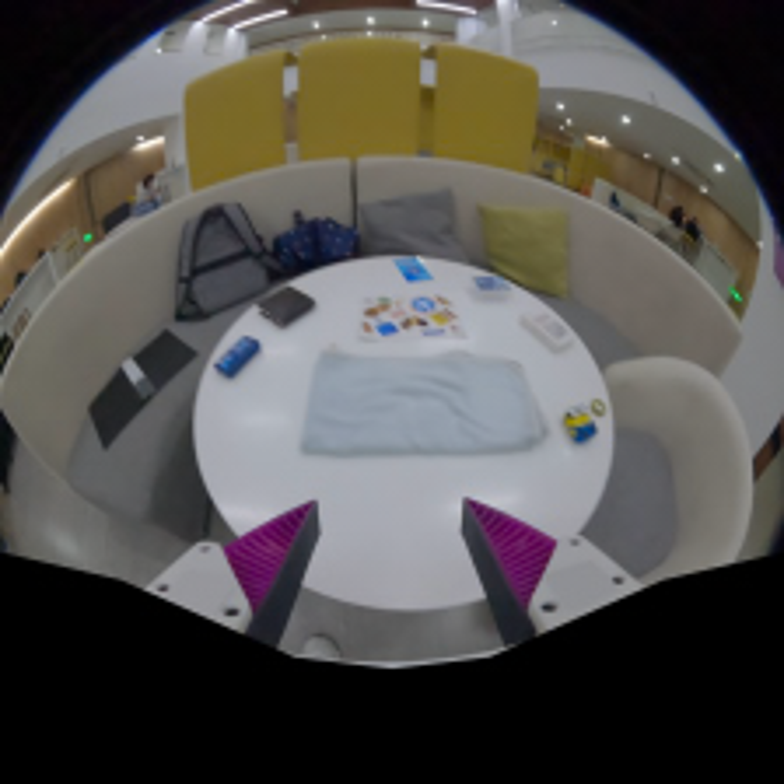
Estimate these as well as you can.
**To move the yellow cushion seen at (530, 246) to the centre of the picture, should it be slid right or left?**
Left

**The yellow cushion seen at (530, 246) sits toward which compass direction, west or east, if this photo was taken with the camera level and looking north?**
East

